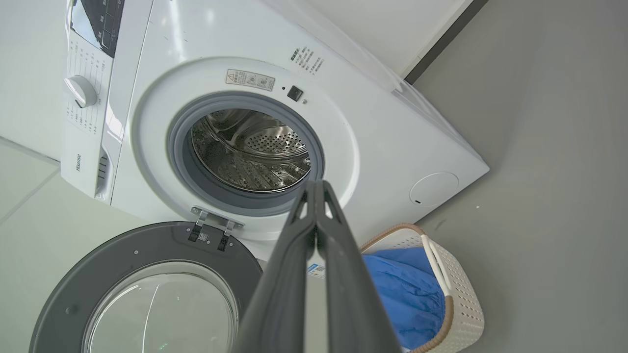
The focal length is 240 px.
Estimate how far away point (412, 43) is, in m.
0.906
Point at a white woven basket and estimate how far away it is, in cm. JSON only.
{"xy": [463, 325], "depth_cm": 38.9}
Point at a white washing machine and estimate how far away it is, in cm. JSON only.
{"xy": [232, 103], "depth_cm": 44.8}
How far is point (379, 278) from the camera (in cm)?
54.1
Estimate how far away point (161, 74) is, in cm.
39.7
